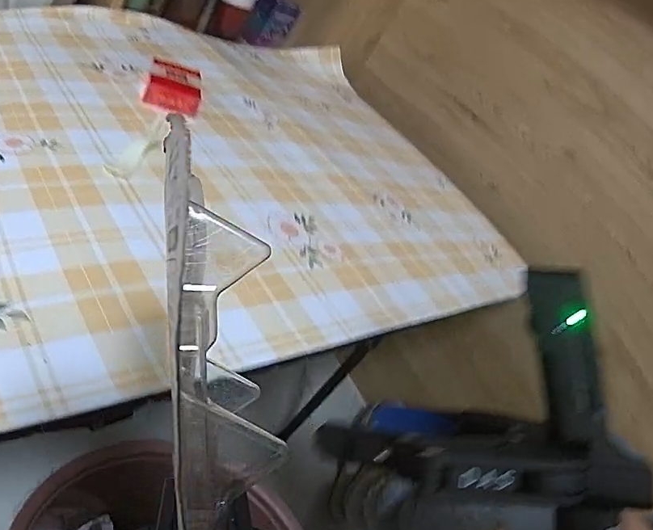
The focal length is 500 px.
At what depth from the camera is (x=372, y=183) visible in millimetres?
593

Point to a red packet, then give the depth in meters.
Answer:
[171,86], 0.462 meters

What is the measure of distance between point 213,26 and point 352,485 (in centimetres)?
82.6

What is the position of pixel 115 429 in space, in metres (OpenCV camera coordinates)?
(-0.327, 0.256, 0.699)

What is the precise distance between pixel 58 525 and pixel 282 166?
406mm

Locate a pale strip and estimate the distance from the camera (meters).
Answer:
[136, 154], 0.378 meters

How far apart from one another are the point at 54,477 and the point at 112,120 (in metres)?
0.308

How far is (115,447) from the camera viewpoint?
13.86 inches

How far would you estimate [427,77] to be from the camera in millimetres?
905

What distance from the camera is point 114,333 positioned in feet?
0.799

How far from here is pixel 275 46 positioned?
0.955 meters

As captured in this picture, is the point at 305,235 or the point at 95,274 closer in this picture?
the point at 95,274

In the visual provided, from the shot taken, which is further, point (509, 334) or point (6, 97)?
point (509, 334)

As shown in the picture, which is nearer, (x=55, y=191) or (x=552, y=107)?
(x=55, y=191)

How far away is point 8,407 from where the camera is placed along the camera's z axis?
7.07 inches

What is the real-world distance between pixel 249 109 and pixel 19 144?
0.302 metres

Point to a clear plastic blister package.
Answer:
[204,345]

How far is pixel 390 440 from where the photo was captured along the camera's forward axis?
20.9 centimetres

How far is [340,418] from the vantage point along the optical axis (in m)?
0.983

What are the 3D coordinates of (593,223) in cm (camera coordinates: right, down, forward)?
(44.0, -8.7, 73.0)

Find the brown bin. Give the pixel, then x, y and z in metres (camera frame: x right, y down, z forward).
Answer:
(60, 506), at (-0.208, 0.191, 0.320)
